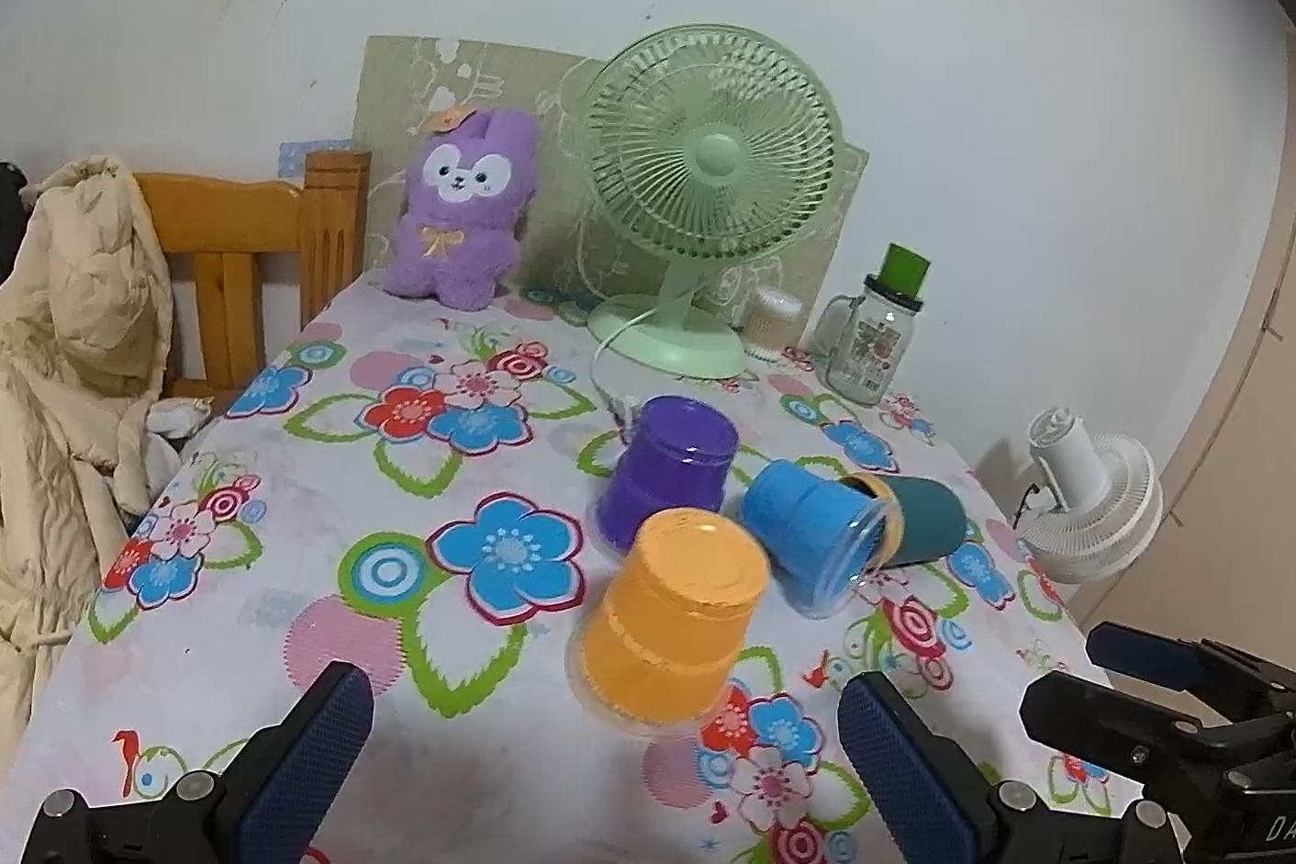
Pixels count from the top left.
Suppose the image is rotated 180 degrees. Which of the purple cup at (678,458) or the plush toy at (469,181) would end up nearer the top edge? the purple cup
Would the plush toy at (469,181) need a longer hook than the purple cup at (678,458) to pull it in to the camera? yes
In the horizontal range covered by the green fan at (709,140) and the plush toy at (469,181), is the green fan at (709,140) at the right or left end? right
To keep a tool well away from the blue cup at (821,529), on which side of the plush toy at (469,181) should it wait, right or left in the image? left
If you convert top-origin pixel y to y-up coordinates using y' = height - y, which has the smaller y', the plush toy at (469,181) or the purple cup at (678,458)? the purple cup
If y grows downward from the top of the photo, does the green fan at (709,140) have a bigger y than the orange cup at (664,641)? no
